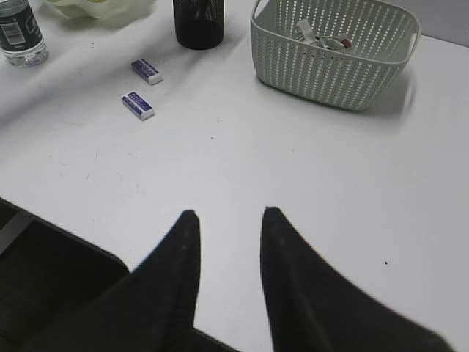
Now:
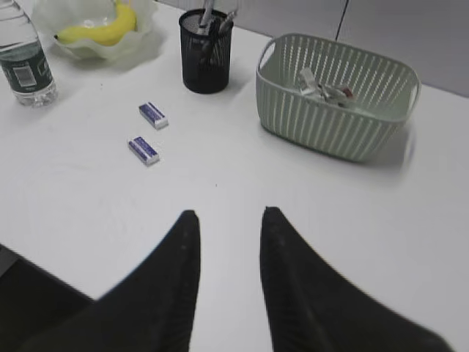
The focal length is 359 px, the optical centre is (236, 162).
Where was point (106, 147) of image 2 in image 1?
[100, 103]
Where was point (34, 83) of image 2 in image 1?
[23, 41]
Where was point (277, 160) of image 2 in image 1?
[274, 112]
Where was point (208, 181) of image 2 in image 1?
[204, 134]
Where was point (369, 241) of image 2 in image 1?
[368, 187]
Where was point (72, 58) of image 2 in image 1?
[61, 17]
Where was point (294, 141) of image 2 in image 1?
[291, 92]
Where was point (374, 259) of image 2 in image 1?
[373, 204]
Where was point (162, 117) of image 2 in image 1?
[156, 73]
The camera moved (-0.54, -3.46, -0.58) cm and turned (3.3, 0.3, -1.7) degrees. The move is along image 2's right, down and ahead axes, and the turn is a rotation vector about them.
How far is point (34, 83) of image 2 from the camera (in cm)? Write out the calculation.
In image 1: (23, 41)
Lens distortion: small
Corrected for the turn = (23, 41) rotated by (-3.3, -0.3, 1.7) degrees = (28, 57)
Parallax in y = 57 - 83 = -26 px
Pixels from centre = 57 - 162 = -105 px
Depth = (focal length · move down - pixels from centre · move ahead) / parallax = (359 · (-3.46) - (-105) · (-0.58)) / (-26) = (-1242.14 - 60.9) / (-26) = -1303.04 / (-26) = 50.1 cm
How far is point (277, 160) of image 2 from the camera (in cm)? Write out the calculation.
In image 1: (274, 112)
Lens distortion: small
Corrected for the turn = (274, 112) rotated by (-3.3, -0.3, 1.7) degrees = (273, 134)
Parallax in y = 134 - 160 = -26 px
Pixels from centre = 134 - 162 = -28 px
Depth = (focal length · move down - pixels from centre · move ahead) / parallax = (359 · (-3.46) - (-28) · (-0.58)) / (-26) = (-1242.14 - 16.24) / (-26) = -1258.38 / (-26) = 48.4 cm
